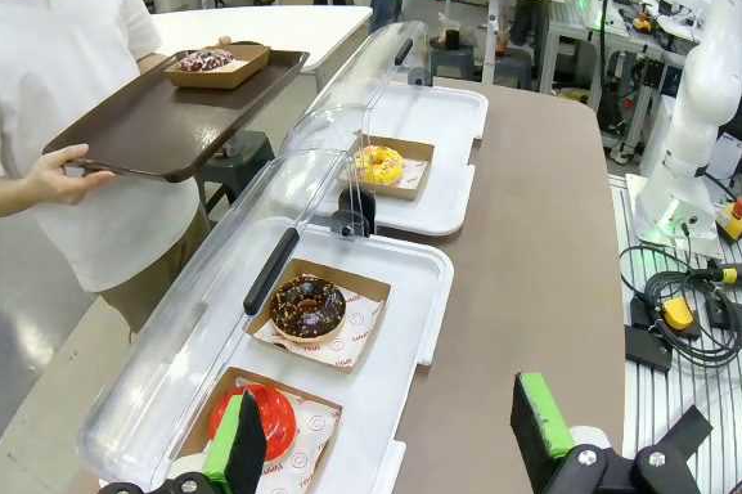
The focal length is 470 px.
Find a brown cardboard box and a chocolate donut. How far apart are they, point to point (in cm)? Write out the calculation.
Brown cardboard box: at (376, 290), depth ≈ 59.0 cm
Chocolate donut: at (310, 305), depth ≈ 56.5 cm
Gap across the image ≈ 8.3 cm
Depth gap = 59.0 - 56.5 = 2.5 cm
Distance = √(gap across the image² + depth gap²) = √(8.3² + 2.5²) = 8.7 cm
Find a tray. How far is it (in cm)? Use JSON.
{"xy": [156, 129], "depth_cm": 61.0}
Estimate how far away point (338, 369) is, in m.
0.514
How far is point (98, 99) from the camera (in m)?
0.639
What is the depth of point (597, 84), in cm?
209.1
